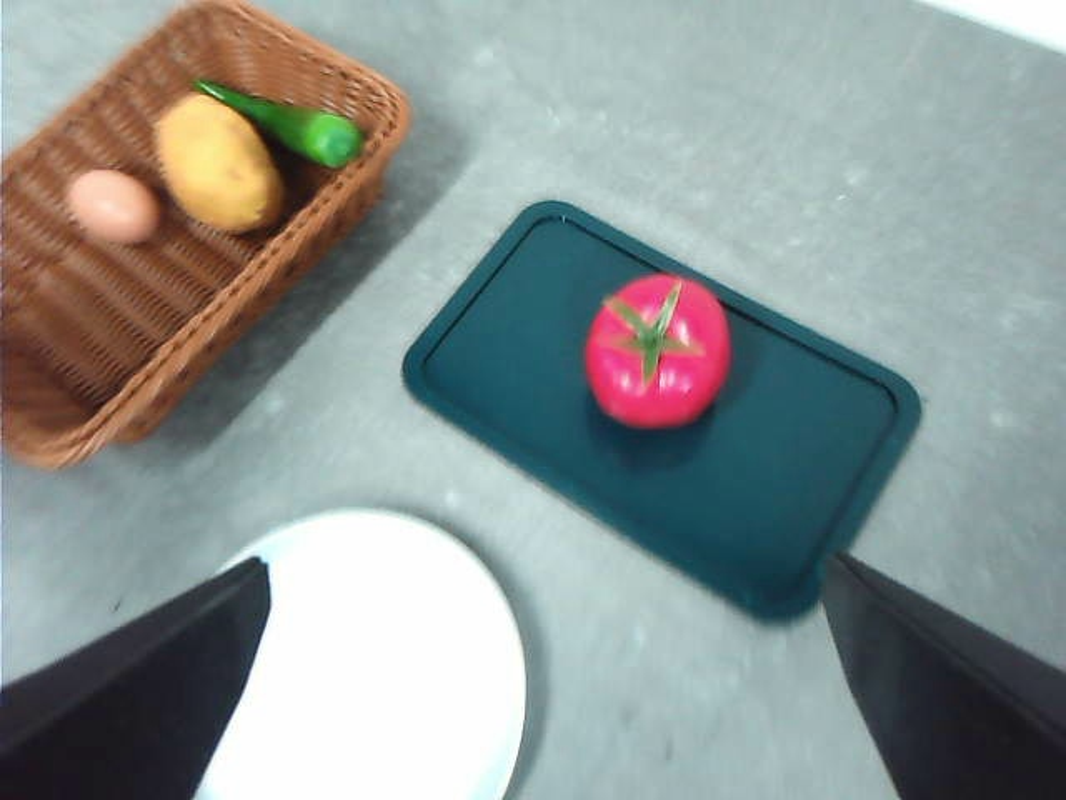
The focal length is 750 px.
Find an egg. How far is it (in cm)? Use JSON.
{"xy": [114, 205], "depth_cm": 44.4}
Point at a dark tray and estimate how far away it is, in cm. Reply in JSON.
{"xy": [783, 484], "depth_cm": 40.5}
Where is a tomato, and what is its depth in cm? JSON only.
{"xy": [657, 350], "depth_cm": 37.1}
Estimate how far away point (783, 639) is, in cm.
37.9
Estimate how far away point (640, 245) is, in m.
0.47
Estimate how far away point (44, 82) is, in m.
0.56
